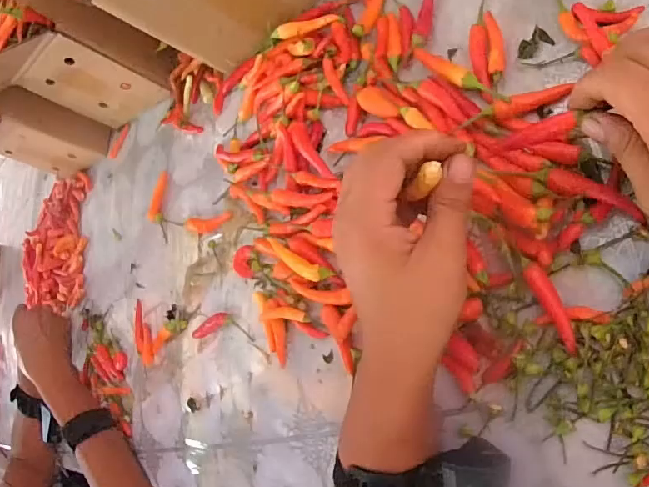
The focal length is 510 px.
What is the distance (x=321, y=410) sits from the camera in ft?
1.190

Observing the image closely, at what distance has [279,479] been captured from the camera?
1.264 feet

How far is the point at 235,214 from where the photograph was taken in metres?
0.456

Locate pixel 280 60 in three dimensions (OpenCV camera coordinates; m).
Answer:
(-0.045, -0.156, 0.430)

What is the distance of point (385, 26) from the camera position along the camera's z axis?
1.255 ft

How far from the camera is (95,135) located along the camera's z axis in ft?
2.290

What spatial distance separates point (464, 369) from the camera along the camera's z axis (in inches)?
11.56

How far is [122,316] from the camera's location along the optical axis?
57.0 cm

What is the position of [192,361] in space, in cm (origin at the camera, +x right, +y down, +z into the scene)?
(-13.0, 10.8, 46.6)

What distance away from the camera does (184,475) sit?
46.3 cm

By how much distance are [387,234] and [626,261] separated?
13.6 cm

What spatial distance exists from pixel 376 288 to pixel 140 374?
1.256 ft

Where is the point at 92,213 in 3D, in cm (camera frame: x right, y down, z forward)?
(-33.6, -3.4, 67.2)

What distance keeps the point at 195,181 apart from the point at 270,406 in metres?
0.236

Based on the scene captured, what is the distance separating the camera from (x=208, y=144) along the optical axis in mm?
515
